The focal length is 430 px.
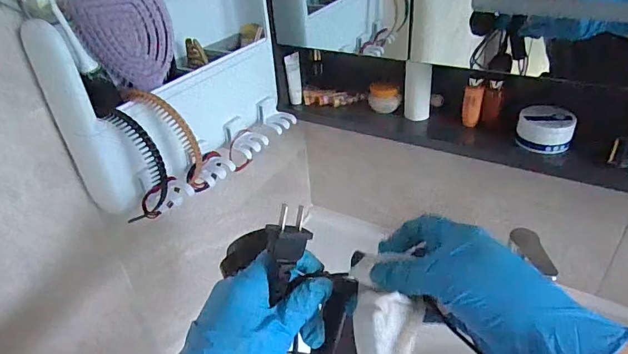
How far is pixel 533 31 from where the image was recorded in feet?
2.549

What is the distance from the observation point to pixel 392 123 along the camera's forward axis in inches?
28.42

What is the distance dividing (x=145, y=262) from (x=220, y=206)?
163 millimetres

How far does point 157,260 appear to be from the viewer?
65.4cm

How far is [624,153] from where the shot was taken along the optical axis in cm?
52.8

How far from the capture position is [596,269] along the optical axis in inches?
28.80

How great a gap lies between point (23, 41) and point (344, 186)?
0.670 metres

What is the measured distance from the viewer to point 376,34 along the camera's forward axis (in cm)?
91.2

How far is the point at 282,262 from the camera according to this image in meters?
0.272

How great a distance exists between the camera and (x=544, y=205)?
0.719 meters

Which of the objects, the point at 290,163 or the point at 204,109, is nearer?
the point at 204,109

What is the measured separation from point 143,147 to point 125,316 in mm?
322

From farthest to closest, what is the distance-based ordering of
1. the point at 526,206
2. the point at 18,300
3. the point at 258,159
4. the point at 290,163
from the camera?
1. the point at 290,163
2. the point at 258,159
3. the point at 526,206
4. the point at 18,300

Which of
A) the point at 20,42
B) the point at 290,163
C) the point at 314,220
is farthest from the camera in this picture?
the point at 314,220

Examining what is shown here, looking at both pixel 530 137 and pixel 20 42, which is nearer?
pixel 20 42

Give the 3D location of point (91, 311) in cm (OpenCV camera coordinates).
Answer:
(-29.8, 18.0, 57.0)

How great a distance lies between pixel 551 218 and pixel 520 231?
8.3 cm

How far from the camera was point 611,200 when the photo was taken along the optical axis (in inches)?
26.09

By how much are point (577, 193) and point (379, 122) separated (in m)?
0.338

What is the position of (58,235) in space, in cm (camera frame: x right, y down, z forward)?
(-30.6, 6.9, 50.9)

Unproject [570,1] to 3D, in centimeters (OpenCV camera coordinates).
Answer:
(44.8, -30.7, 74.4)

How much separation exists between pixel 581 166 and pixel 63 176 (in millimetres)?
671

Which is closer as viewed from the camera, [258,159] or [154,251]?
[154,251]
